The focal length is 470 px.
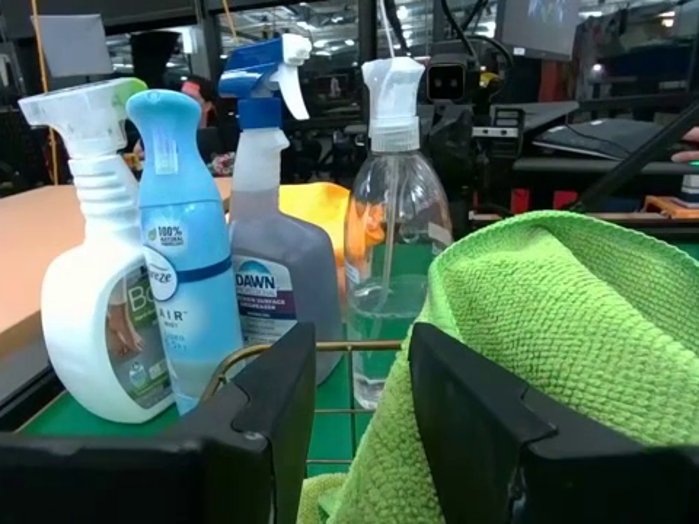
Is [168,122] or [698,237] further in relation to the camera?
[698,237]

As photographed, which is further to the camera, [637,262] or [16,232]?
[16,232]

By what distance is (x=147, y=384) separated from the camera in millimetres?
356

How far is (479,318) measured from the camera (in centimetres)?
12.9

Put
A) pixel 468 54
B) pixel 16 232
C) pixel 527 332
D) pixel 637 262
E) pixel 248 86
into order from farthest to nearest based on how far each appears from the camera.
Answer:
pixel 16 232 → pixel 468 54 → pixel 248 86 → pixel 637 262 → pixel 527 332

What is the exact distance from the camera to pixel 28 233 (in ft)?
2.858

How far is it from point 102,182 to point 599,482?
35.7 centimetres

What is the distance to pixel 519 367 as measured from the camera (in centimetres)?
11.8

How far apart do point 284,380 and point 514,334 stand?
0.228 feet

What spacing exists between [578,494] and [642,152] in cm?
74.6

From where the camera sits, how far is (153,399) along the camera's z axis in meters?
0.362

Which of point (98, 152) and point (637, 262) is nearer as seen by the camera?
point (637, 262)

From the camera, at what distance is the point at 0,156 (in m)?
2.183

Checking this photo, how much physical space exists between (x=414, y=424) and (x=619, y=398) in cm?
4.5

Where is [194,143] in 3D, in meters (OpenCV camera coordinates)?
(-0.101, -0.077, 0.299)

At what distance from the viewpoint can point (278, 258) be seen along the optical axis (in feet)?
1.183

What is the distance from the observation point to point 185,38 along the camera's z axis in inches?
133.17

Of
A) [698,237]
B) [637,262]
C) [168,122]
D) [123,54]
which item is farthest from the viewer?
[123,54]

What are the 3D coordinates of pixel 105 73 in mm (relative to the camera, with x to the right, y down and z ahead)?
(-1783, -1379, 3293)

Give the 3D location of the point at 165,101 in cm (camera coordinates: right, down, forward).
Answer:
(-11.2, -9.8, 27.7)

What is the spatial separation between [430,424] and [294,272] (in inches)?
10.98

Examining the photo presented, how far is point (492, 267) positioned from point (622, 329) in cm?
3.5

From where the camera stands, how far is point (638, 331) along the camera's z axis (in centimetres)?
11.2
